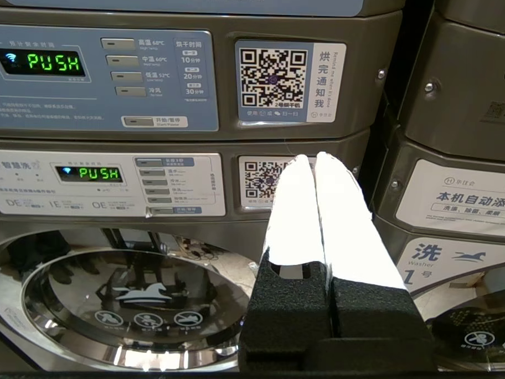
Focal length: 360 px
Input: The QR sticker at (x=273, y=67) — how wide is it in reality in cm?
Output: 6.1
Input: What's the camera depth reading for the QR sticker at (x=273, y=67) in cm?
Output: 33.0
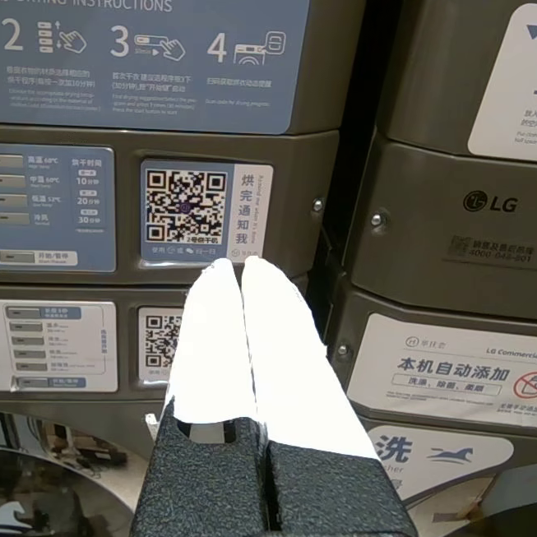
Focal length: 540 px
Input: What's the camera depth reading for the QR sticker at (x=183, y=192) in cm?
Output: 40.7
